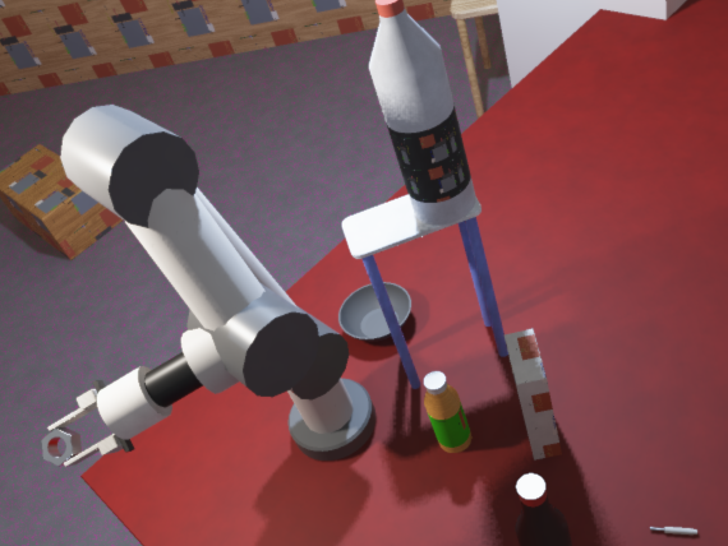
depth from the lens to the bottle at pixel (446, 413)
1142 mm.
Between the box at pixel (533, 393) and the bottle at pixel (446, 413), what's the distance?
139 mm.
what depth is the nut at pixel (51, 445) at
968 mm.
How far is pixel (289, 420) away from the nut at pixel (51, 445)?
413 mm.
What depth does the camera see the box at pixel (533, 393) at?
1059 mm.
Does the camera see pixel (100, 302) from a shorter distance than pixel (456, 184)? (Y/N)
N.
